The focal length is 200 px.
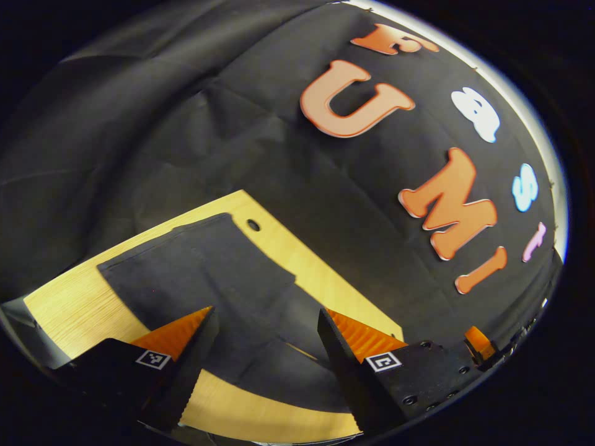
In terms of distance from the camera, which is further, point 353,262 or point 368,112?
point 353,262

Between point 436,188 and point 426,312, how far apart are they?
2.449 ft

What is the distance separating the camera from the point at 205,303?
32.9 centimetres

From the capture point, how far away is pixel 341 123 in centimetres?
55.2

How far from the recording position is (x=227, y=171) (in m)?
0.77

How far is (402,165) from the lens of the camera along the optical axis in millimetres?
554

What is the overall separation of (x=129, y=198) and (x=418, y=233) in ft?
3.90

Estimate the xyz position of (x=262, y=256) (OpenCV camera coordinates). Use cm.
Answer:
(-10.3, 11.2, 57.4)

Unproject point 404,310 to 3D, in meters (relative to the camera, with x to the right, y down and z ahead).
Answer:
(0.572, 0.498, 0.825)

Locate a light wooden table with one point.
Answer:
(78, 303)

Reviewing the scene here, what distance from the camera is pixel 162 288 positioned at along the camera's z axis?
282 millimetres

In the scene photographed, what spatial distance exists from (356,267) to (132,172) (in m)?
1.03

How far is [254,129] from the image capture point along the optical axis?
26.07 inches

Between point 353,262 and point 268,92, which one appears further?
point 353,262

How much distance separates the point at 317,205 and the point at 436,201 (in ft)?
1.44

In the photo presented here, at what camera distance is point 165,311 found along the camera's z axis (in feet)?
0.83

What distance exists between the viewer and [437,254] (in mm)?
653
